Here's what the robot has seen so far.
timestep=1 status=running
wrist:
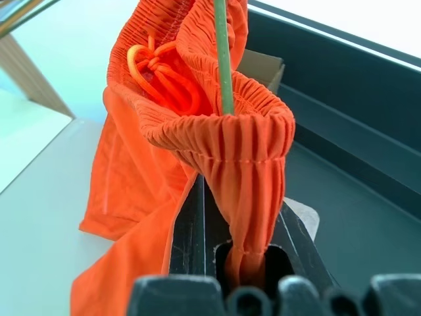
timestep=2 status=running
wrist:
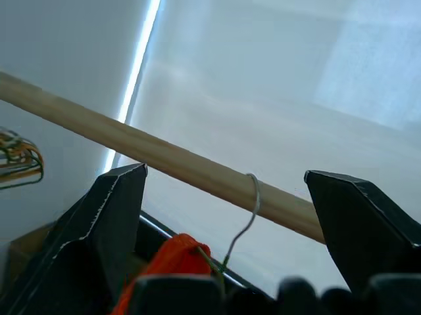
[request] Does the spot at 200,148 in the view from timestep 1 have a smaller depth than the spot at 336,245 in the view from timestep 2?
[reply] yes
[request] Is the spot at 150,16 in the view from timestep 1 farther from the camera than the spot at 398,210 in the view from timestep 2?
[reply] yes
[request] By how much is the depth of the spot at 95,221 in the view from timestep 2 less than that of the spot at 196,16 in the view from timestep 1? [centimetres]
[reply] 5.6 cm
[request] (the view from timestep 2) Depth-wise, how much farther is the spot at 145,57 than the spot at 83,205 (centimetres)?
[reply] 94.2 cm
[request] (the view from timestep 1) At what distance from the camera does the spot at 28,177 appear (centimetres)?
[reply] 38.6 cm
